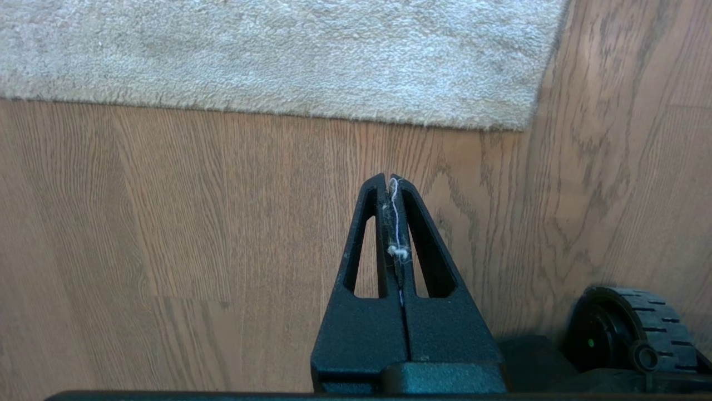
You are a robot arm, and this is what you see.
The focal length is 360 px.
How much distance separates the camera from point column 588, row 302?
47.9 centimetres.
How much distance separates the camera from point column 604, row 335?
43.8 centimetres.
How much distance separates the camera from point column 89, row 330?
58.3 centimetres.
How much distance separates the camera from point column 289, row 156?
43.9 centimetres.
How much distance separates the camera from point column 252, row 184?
45.5 centimetres.
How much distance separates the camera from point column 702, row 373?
36.7 centimetres.
